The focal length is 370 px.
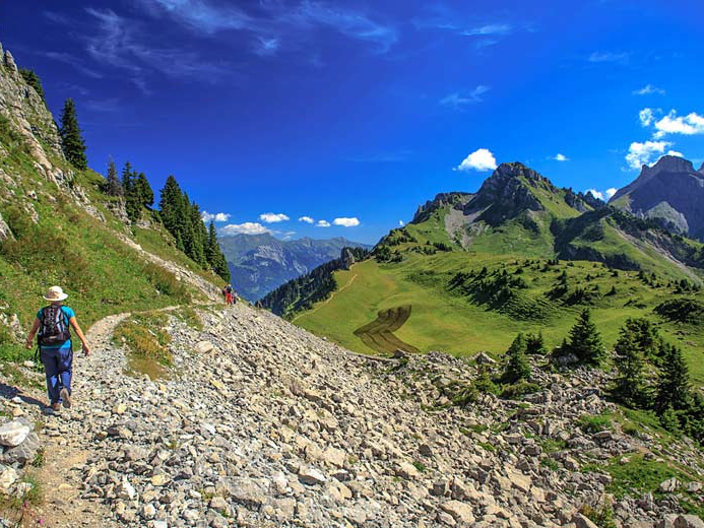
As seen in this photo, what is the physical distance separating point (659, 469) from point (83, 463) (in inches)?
1051

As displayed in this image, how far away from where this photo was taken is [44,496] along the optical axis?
7.77 m

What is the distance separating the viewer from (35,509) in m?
7.30

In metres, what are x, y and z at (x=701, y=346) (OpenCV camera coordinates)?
(57.71, 13.75, 64.51)

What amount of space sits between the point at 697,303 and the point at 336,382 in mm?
89373

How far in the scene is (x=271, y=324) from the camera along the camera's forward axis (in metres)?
41.8

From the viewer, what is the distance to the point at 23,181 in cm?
3112

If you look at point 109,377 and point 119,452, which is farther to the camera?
point 109,377

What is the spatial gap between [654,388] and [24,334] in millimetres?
40513

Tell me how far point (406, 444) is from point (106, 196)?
248ft

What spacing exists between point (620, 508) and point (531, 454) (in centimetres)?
505

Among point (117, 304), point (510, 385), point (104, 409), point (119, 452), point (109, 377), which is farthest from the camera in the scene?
point (510, 385)

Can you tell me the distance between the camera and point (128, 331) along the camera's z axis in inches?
776

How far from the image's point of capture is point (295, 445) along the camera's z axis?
47.3 feet

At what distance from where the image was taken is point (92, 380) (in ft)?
45.2

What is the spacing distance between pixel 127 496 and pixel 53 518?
4.67 ft

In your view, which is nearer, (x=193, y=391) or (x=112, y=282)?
(x=193, y=391)

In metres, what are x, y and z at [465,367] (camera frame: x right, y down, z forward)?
(11.76, 10.77, 39.49)

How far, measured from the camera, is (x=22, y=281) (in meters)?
19.6

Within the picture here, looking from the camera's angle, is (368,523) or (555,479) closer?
(368,523)

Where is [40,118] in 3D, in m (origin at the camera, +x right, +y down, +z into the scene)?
(-57.53, -26.81, 66.35)

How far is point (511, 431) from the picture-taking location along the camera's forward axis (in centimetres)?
2579

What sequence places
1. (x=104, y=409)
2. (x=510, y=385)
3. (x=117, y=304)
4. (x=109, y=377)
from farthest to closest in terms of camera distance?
(x=510, y=385) → (x=117, y=304) → (x=109, y=377) → (x=104, y=409)
